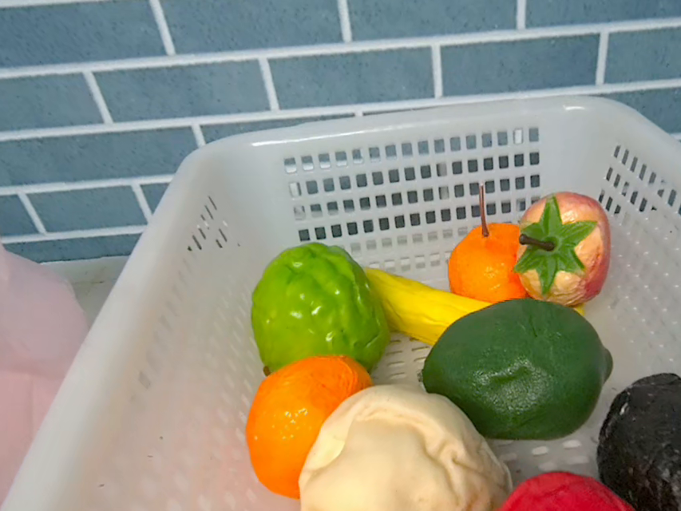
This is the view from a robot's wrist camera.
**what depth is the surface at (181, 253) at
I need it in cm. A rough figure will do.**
27 cm

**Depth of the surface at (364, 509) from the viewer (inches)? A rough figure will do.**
7 in

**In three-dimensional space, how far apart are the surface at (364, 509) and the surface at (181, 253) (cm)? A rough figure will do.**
15 cm

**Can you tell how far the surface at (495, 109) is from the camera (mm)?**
346 mm

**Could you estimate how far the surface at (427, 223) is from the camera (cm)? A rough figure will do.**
36 cm

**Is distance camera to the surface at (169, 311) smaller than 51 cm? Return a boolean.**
true

